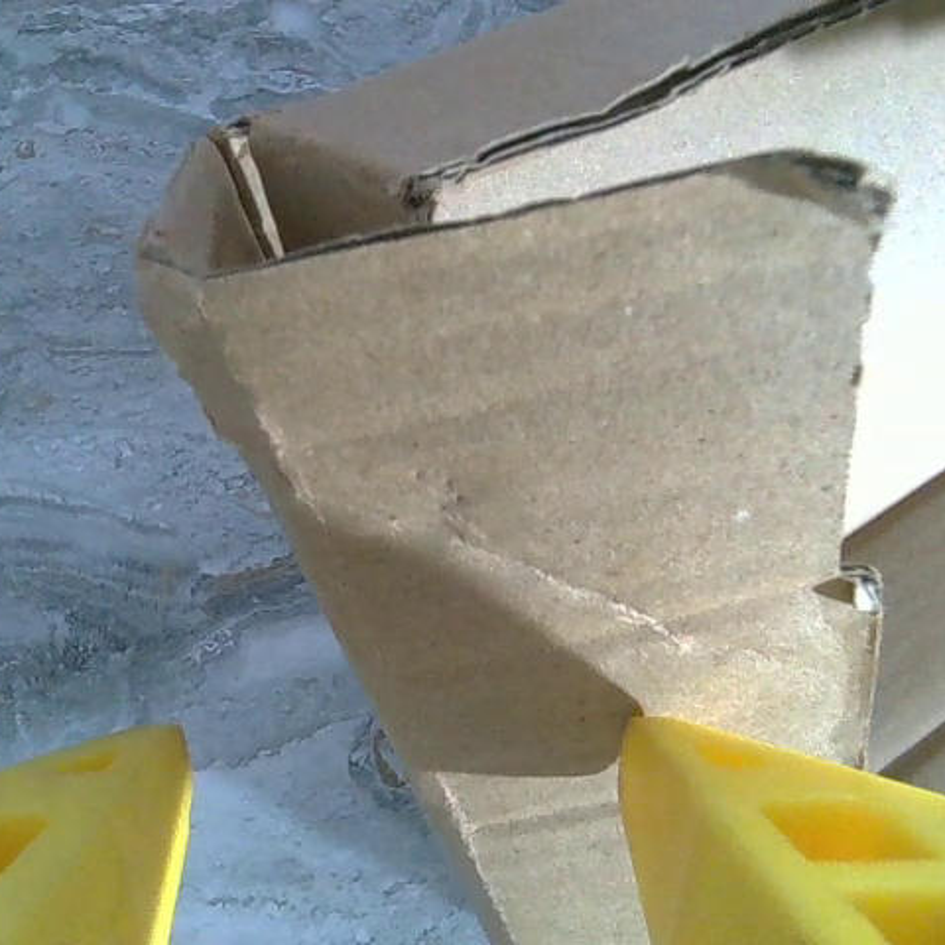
Input: Robot, is the box at (518, 304) under 7cm from your finger tips? (Y/N)
Output: Y.
